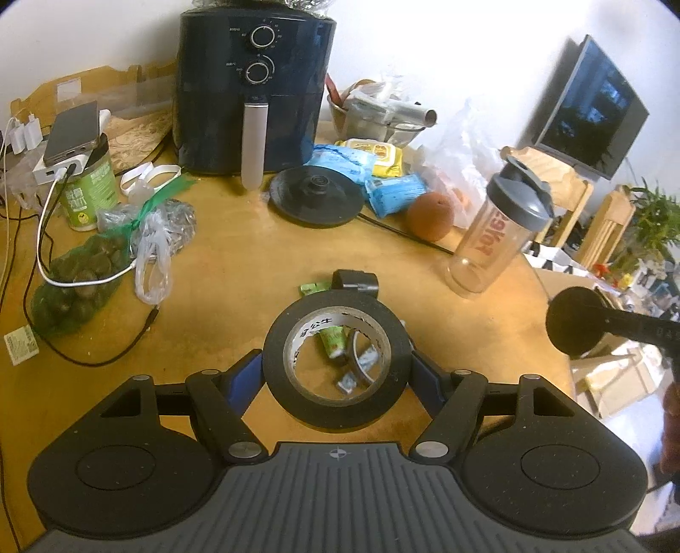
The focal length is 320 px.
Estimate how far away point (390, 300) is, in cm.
40.1
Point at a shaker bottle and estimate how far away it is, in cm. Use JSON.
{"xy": [515, 210], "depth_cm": 31.0}
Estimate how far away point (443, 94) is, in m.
0.82
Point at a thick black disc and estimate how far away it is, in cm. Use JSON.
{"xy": [315, 196], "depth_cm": 46.6}
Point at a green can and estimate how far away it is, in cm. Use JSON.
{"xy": [90, 191], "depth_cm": 31.8}
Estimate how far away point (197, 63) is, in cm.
32.4
